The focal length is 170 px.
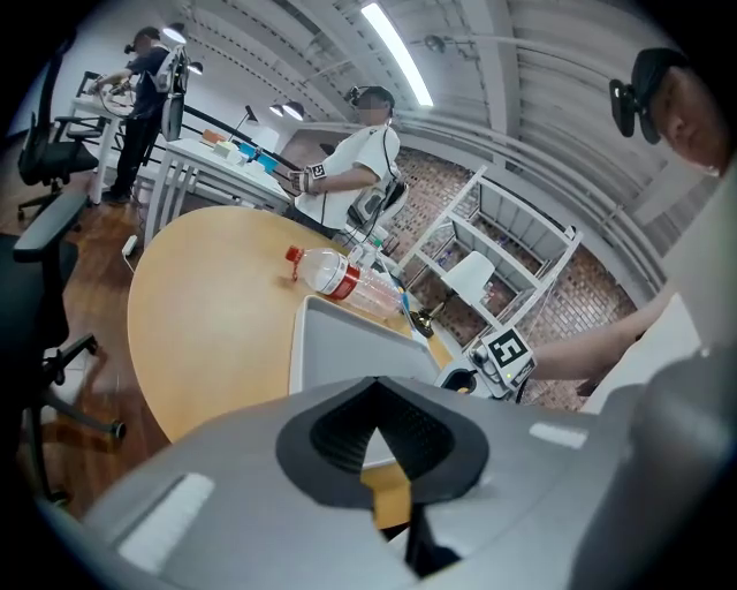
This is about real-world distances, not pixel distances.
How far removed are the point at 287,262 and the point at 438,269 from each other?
1.194m

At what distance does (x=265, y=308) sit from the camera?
250 millimetres

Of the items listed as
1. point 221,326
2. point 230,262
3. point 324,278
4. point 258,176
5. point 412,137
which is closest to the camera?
point 221,326

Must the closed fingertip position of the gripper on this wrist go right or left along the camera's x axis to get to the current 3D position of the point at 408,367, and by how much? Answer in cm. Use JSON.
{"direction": "right", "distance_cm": 7.5}

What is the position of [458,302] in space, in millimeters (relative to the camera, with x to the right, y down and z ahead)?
(947, 105, 1768)

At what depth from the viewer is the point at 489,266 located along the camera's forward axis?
1.853ft

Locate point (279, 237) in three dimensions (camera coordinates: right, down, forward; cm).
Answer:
(-28.2, -16.8, 48.2)

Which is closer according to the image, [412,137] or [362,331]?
[362,331]

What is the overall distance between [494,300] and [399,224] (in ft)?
4.918

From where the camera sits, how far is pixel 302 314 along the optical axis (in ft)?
0.842

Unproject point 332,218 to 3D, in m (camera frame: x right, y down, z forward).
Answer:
(-0.205, -0.390, 0.858)

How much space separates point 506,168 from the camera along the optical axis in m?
1.548

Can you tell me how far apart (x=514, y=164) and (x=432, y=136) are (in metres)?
1.323

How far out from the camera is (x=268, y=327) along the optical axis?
22.7 cm

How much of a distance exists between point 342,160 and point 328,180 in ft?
0.506

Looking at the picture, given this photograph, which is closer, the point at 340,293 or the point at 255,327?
the point at 255,327

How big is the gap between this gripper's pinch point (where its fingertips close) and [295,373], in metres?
0.127

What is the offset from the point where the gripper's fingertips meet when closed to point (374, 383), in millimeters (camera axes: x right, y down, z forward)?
(-6, 2, -10)

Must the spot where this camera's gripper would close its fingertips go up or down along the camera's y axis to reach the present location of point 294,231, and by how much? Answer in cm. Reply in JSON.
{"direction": "up", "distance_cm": 29.3}

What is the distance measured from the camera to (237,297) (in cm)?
22.3

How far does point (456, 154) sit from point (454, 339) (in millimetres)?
2448

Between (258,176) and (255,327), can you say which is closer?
(255,327)

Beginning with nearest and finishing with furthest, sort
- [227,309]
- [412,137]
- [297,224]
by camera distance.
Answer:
[227,309] → [297,224] → [412,137]

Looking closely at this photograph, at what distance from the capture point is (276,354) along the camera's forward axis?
0.669ft

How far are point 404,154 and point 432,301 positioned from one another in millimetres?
2340

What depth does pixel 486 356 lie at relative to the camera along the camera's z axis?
257mm

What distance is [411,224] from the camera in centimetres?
214.6
